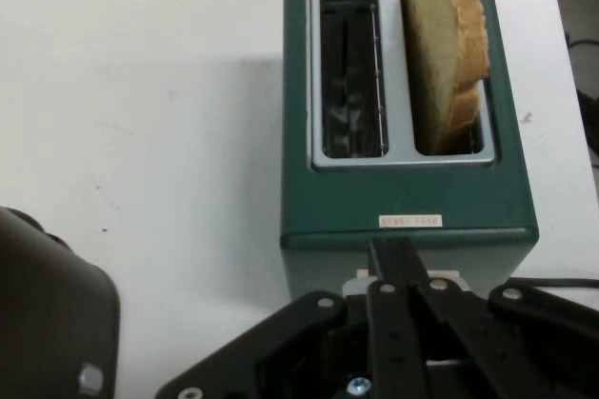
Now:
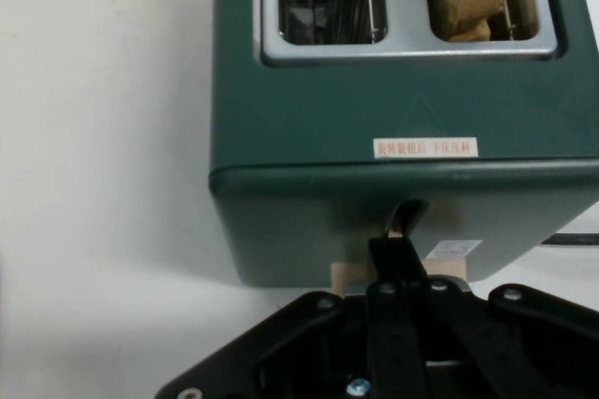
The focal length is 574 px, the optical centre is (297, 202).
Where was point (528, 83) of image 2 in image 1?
[475, 181]
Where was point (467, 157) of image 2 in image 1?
[435, 227]
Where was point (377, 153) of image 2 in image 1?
[381, 224]
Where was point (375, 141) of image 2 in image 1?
[380, 217]
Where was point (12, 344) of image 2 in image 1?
[129, 356]
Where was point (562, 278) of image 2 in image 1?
hidden
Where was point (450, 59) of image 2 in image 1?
[427, 166]
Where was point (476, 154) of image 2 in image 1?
[441, 225]
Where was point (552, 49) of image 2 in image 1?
[491, 159]
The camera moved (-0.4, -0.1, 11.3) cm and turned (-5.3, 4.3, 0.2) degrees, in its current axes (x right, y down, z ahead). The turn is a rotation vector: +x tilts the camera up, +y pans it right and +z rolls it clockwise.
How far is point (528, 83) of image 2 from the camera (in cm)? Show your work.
Match in image 1: (475, 181)
Lens distortion: small
With the camera's turn undone = (475, 181) rotated by (5.3, -4.3, -0.2) degrees = (430, 128)
Disparity in x = 430 - 528 = -98 px
Pixels from centre = 430 - 297 = 133 px
Depth = (focal length · move right - pixels from centre · move ahead) / disparity = (574 · (-0.4) - 133 · 11.3) / (-98) = (-229.6 - 1502.9) / (-98) = -1732.5 / (-98) = 17.7 cm
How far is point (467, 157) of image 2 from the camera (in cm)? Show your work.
Match in image 1: (435, 227)
Lens distortion: small
With the camera's turn undone = (435, 227) rotated by (5.3, -4.3, -0.2) degrees = (390, 173)
Disparity in x = 390 - 467 = -77 px
Pixels from centre = 390 - 297 = 93 px
Depth = (focal length · move right - pixels from centre · move ahead) / disparity = (574 · (-0.4) - 93 · 11.3) / (-77) = (-229.6 - 1050.9) / (-77) = -1280.5 / (-77) = 16.6 cm
